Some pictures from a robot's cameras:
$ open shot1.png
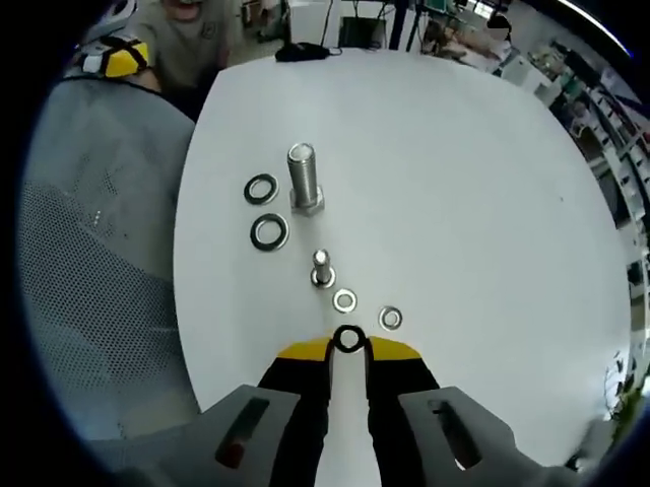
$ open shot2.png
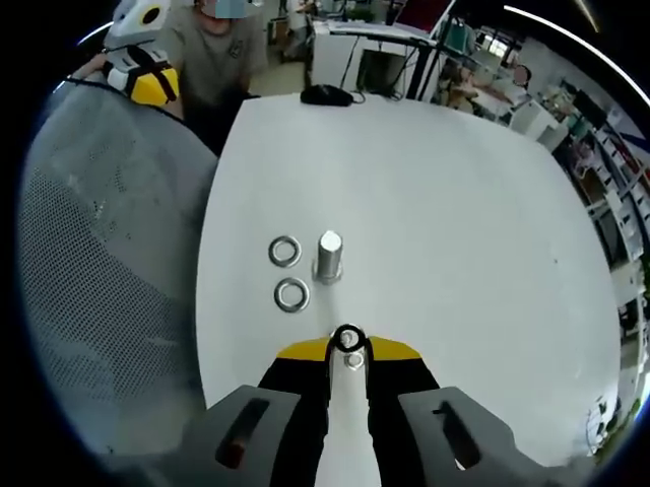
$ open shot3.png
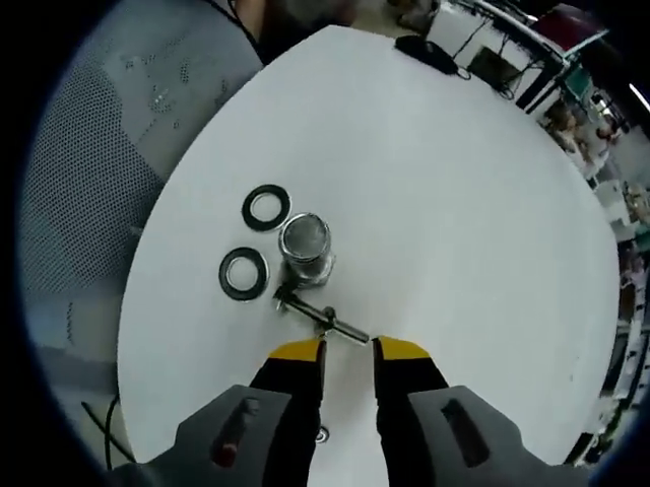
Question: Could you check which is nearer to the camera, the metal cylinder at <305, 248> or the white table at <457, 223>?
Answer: Looks like the metal cylinder.

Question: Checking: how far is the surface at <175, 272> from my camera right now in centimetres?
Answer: The surface at <175, 272> sits about 12.8 cm away.

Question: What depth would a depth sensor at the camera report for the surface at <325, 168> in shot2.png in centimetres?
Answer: The camera is 29.4 cm from the surface at <325, 168> in shot2.png.

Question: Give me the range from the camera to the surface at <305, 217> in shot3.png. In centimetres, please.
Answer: Looks like 7.6 cm.

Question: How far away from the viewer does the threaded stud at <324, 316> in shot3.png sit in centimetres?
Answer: Roughly 13.0 cm from the viewpoint.

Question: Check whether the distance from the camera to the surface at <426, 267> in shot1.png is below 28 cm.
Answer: yep

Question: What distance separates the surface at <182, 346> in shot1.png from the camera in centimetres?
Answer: I'd say 14.7 cm.

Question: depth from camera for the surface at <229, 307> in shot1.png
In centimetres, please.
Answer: Roughly 16.3 cm from the viewpoint.

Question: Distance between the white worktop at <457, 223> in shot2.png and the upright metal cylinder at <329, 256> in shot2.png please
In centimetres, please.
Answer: Best guess: 20.8 cm.

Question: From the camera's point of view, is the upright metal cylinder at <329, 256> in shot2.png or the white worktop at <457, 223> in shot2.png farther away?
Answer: My answer is the white worktop.

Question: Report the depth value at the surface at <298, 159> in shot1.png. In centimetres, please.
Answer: Maybe 13.3 cm.

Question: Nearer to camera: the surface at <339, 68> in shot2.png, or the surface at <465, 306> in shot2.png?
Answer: The surface at <465, 306> in shot2.png is closest.

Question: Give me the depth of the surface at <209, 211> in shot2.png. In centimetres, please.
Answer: Maybe 24.9 cm.

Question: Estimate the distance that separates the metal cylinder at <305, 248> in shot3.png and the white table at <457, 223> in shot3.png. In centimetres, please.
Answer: Roughly 14.3 cm in a straight line.

